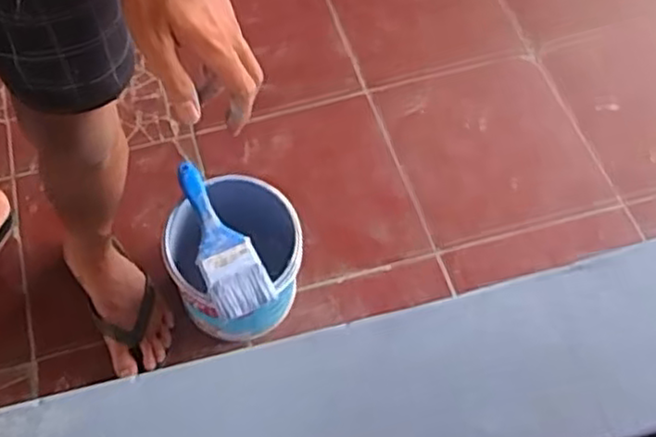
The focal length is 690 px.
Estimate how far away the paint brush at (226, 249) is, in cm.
89.1
